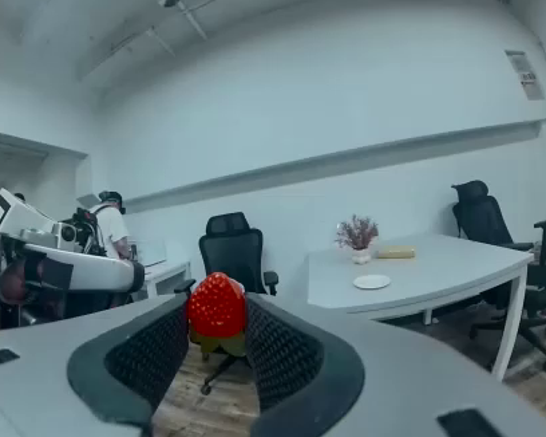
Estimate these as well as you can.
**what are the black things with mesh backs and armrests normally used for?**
Sitting at a desk

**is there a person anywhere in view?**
Yes, there's someone in a white top on the left.

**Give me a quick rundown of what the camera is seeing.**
It's an office-like room with pale walls, white tables and black mesh chairs. The gripper is holding a red strawberry-shaped object in the foreground, and a table to the right has a white plate, a small potted plant and a yellowish item on it. On the left there's a person in a white top next to some white and black robot-looking equipment.

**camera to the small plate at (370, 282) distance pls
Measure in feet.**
2.8 ft

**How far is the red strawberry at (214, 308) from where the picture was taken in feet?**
0.3 ft

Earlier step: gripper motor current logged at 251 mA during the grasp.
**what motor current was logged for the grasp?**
251 mA

